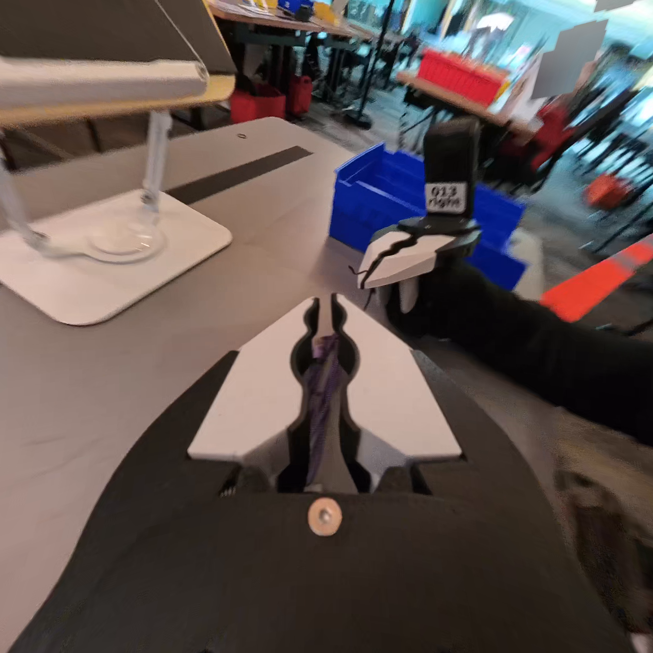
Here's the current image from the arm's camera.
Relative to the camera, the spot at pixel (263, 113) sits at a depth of 92.2 inches.
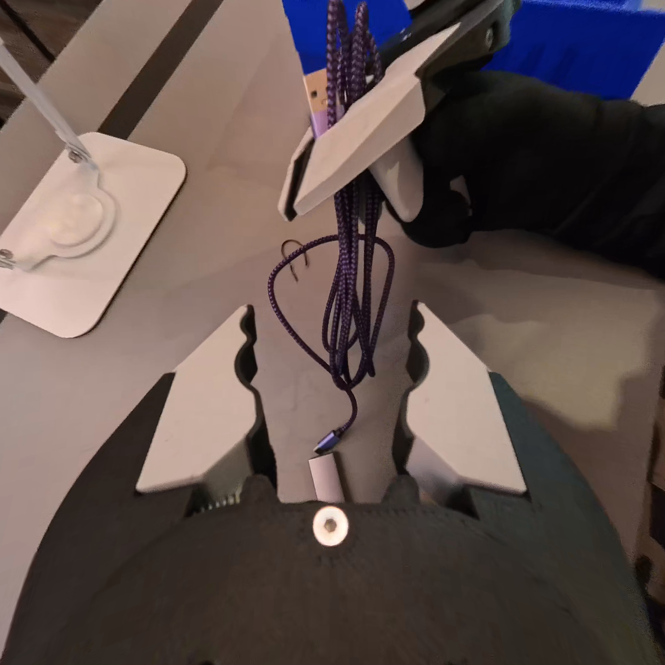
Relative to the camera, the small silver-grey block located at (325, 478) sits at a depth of 8.4 inches.
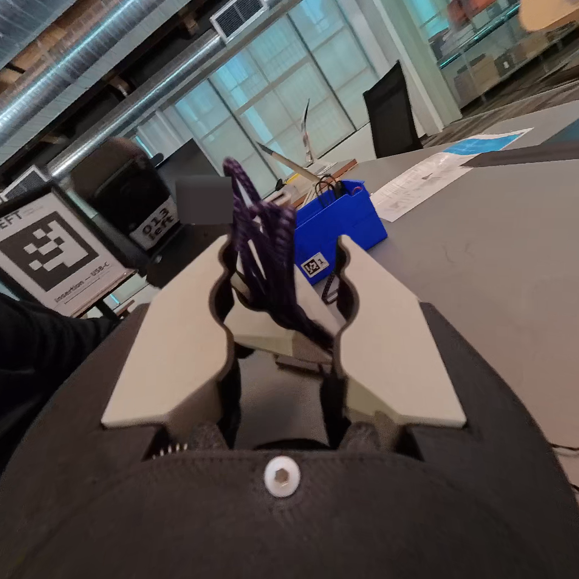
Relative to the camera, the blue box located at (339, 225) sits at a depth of 19.5 inches.
